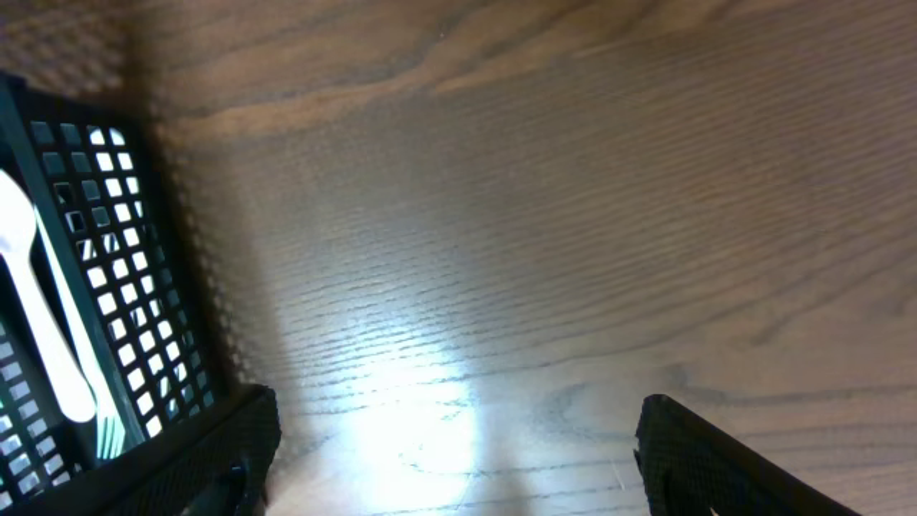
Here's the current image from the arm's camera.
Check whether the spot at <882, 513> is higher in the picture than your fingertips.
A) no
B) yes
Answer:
A)
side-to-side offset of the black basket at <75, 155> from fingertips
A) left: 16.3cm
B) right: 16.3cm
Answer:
A)
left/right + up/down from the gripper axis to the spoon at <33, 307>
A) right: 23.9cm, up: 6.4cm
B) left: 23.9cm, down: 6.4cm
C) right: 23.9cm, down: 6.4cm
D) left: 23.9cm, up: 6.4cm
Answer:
B)
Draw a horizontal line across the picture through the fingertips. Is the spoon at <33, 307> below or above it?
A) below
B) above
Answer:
B)
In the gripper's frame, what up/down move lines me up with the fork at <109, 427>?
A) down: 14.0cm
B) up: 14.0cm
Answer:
A)
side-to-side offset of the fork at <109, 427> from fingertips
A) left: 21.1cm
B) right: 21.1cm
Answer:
A)
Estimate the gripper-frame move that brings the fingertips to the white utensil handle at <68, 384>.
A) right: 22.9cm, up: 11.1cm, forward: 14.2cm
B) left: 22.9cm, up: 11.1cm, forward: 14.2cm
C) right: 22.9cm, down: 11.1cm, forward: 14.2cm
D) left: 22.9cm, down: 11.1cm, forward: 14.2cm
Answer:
D)
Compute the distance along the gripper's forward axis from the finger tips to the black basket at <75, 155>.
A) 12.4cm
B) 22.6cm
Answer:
A)
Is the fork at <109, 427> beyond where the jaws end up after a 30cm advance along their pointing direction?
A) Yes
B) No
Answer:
B)
